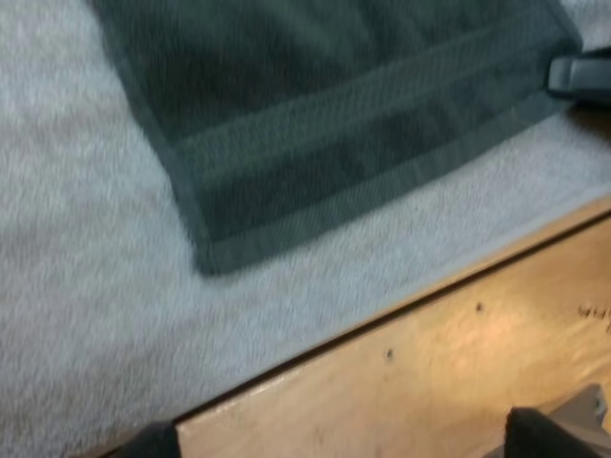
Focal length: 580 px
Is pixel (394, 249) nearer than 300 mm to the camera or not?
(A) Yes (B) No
B

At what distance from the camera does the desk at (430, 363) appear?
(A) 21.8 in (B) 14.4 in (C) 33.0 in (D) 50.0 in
B

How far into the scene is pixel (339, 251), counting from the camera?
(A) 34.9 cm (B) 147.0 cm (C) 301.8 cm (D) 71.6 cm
A

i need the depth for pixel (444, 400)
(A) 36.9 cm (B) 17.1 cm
A

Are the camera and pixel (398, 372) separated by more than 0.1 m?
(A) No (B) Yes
B

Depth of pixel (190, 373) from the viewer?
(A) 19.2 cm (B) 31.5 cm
B

